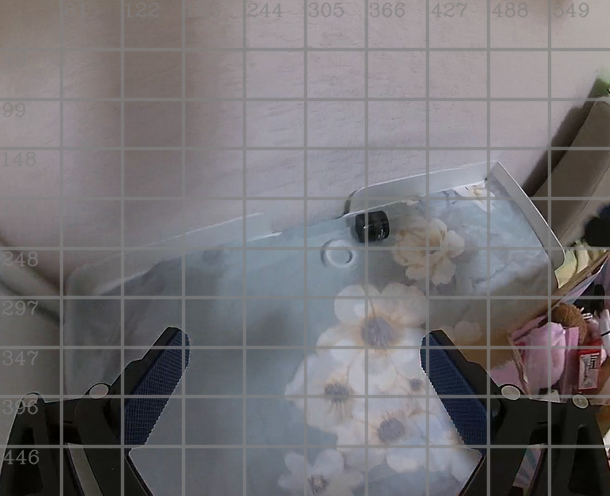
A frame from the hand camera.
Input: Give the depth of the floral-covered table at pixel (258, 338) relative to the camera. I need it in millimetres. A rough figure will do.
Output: It's roughly 257 mm from the lens.
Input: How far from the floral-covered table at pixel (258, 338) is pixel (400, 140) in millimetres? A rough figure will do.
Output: Approximately 242 mm.
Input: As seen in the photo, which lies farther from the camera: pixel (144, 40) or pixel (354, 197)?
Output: Pixel (354, 197) is deeper.
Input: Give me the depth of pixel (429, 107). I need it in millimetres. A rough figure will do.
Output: Estimated at 244 mm.
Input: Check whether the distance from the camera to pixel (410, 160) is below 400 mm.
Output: Yes.
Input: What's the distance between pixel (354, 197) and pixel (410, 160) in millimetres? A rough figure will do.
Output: That's roughly 78 mm.
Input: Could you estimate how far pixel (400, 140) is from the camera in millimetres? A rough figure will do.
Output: Approximately 272 mm.
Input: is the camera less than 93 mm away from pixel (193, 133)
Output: No.
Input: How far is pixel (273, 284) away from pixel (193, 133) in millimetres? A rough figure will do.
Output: Just about 162 mm.
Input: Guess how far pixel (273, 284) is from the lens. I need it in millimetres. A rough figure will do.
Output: It's roughly 285 mm from the lens.
